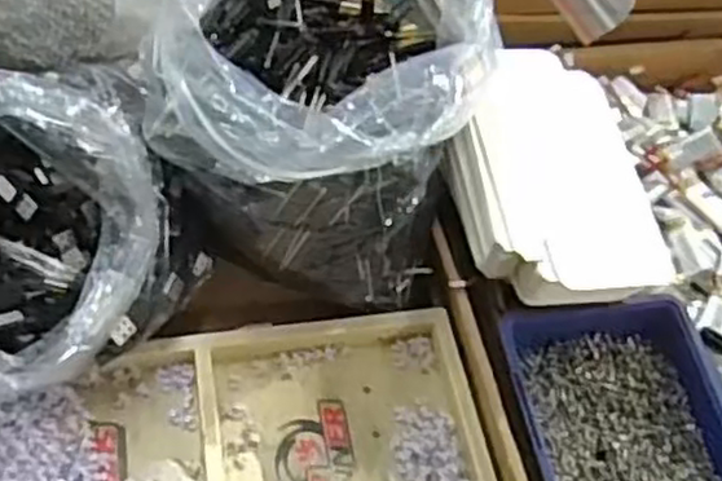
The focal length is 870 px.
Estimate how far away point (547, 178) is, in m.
0.518
